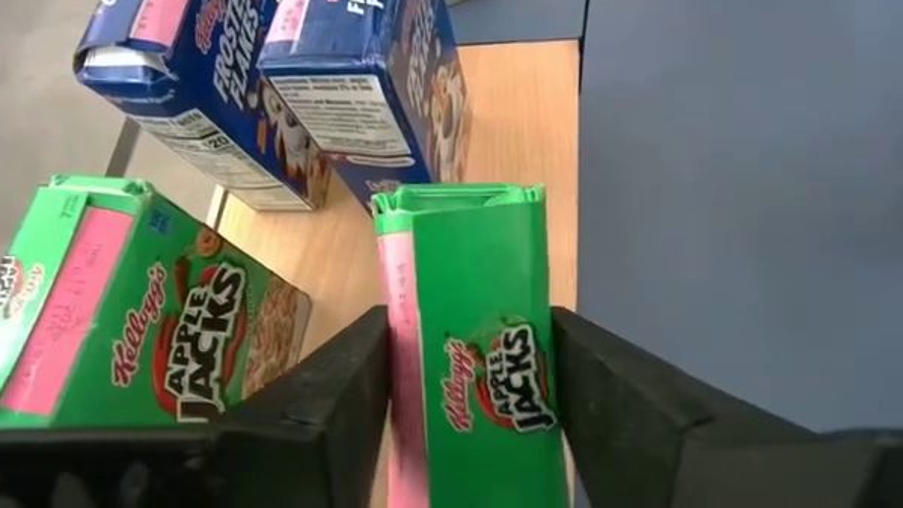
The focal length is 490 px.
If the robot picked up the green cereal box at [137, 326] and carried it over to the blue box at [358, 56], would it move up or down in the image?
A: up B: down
A
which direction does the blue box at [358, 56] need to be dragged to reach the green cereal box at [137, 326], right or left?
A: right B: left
B
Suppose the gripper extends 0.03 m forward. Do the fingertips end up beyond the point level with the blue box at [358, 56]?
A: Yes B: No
B
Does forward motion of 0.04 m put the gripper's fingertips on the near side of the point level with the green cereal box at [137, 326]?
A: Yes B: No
B
